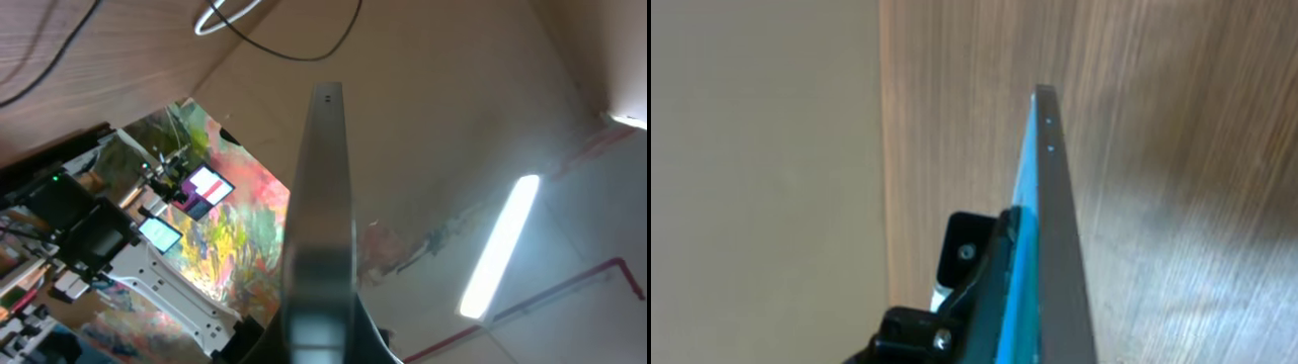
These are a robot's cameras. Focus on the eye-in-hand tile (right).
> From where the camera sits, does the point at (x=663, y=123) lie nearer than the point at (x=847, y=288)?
Yes.
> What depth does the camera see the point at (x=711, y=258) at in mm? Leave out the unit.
497
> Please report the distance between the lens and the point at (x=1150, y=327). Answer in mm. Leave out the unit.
371
